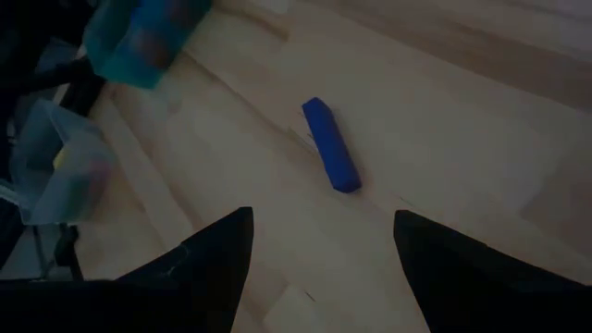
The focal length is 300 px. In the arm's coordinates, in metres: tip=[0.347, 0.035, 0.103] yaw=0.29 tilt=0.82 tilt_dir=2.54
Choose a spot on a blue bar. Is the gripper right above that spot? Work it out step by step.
Blue bar: at (330, 145)
Spot straight below the gripper: (410, 230)
Error right in the image ≈ -0.046 m
Error up in the image ≈ 0.062 m
Image right, in the arm's axes = (cos(yaw), sin(yaw)) = (cos(0.29), sin(0.29)) = (0.958, 0.286)
Image up, in the arm's axes = (-sin(yaw), cos(yaw)) = (-0.286, 0.958)
Move = error right × image right + error up × image up = -0.046 × (0.958, 0.286) + 0.062 × (-0.286, 0.958) = (-0.062, 0.046) m
New position = tip + move = (0.347, 0.035) + (-0.062, 0.046) = (0.285, 0.081) m
Length of the move = √((-0.062)² + 0.046²) = 0.077 m
Lined up (within 0.02 m)? 0.077 ≥ 0.02, so no
